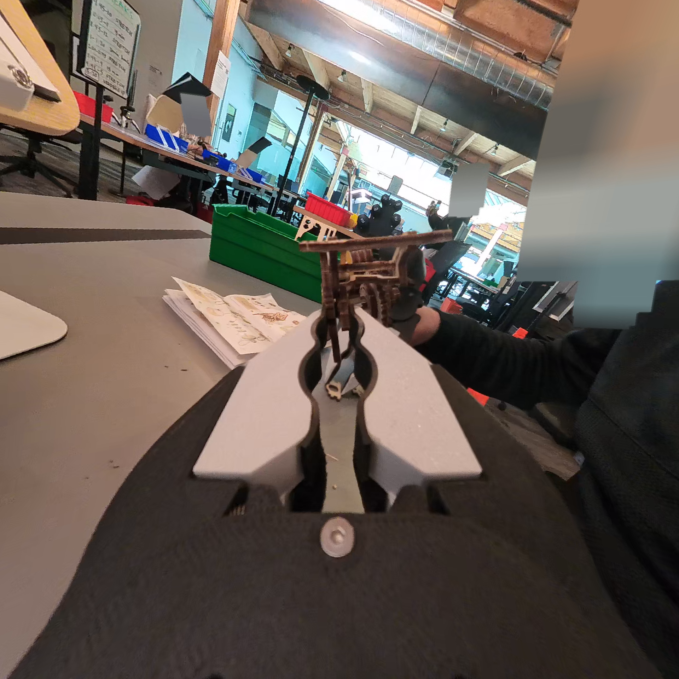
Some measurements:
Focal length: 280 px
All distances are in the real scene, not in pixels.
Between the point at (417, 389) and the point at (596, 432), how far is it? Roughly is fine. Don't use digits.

Twelve inches

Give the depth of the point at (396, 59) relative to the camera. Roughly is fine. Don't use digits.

One hundred thirty-eight inches

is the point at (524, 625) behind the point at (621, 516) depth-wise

No

